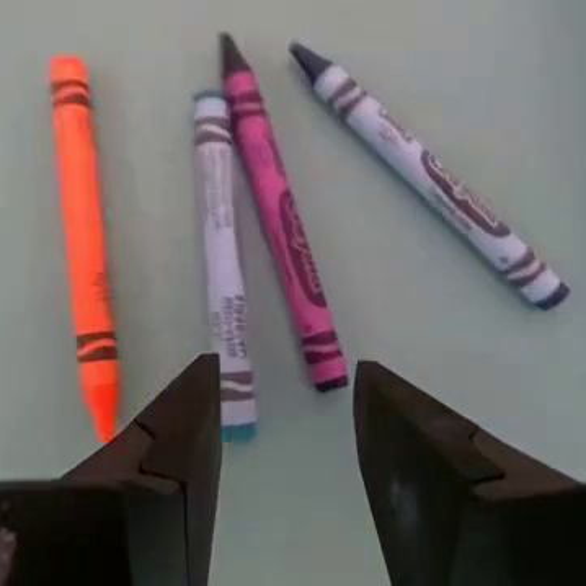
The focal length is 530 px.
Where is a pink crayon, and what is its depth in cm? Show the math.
Position in the image: (253, 131)
Endpoints: (223, 34), (334, 389)
Apparent size = sqrt((334 - 223)**2 + (389 - 34)**2) = 372 px
True size ~ 9.2 cm
Distance from the camera = focal length * true size / apparent size = 530 * 9.2 / 372 = 13.1 cm
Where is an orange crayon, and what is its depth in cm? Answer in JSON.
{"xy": [67, 74], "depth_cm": 12.8}
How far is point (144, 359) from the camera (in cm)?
12.3
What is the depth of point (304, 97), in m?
0.14
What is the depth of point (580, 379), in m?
0.13
